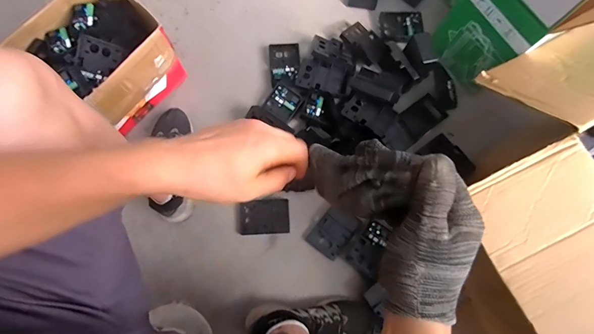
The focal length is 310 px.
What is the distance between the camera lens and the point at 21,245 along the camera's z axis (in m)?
0.275

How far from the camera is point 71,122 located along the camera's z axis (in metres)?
0.394

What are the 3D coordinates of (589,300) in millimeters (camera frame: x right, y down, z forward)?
(429, 196, 455)

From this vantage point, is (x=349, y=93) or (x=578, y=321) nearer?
(x=578, y=321)

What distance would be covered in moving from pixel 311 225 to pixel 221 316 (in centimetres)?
30.5

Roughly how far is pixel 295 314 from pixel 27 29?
2.807 feet

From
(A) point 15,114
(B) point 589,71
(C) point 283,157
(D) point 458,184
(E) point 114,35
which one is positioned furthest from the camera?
(E) point 114,35

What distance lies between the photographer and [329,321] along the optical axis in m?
0.673

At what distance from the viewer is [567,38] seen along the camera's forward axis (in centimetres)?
66.0

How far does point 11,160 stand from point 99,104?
468 millimetres

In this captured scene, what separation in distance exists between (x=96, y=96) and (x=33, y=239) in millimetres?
478

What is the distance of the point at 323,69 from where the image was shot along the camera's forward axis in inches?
33.10

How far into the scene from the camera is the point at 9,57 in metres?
0.344

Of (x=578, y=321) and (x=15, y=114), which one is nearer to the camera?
(x=15, y=114)

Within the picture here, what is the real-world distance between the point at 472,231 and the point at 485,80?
1.760ft

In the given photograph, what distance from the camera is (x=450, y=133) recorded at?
0.862 m

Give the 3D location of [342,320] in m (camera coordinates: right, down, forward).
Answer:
(0.100, 0.339, 0.684)

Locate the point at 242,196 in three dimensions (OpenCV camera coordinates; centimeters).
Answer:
(-5.1, 2.7, 29.0)

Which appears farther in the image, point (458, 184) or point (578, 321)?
point (578, 321)

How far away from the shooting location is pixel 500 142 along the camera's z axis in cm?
77.1

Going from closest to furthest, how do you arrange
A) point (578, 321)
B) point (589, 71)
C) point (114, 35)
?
1. point (578, 321)
2. point (589, 71)
3. point (114, 35)

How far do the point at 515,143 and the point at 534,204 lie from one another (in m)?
0.323

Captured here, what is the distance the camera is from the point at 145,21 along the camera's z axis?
0.721 metres
